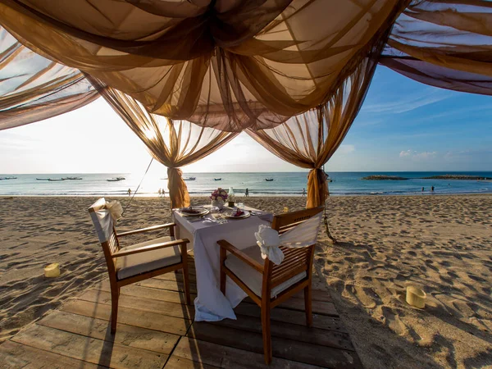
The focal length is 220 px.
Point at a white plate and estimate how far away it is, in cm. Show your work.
Position in the image: (197, 214)
Edges: (179, 211), (209, 211)
Apparent size = 209 − 179 = 30 px
Actual size ≈ 28.4 cm
Distance = focal length × actual size ÷ apparent size = 220 × 28.4 ÷ 30 = 208.3 cm
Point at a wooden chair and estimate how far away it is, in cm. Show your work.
Position in the image: (271, 275)
Edges: (265, 362), (289, 212)
Apparent size = √((289 − 265)² + (362 − 212)²) = 152 px
Actual size ≈ 95.8 cm
Distance = focal length × actual size ÷ apparent size = 220 × 95.8 ÷ 152 = 138.7 cm
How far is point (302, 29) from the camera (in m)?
1.250
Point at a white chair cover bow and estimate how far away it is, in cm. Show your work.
Position in the image: (287, 239)
Edges: (260, 248), (319, 226)
Apparent size = √((319 − 260)² + (248 − 226)²) = 63 px
Actual size ≈ 36.0 cm
Distance = focal length × actual size ÷ apparent size = 220 × 36.0 ÷ 63 = 125.7 cm
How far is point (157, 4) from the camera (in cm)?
102.5
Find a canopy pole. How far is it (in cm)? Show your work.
Position in the image: (325, 173)
Edges: (320, 106), (333, 242)
Apparent size = √((333 − 320)² + (242 − 106)²) = 137 px
Actual size ≈ 180.9 cm
Distance = focal length × actual size ÷ apparent size = 220 × 180.9 ÷ 137 = 290.5 cm
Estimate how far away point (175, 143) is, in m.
2.747
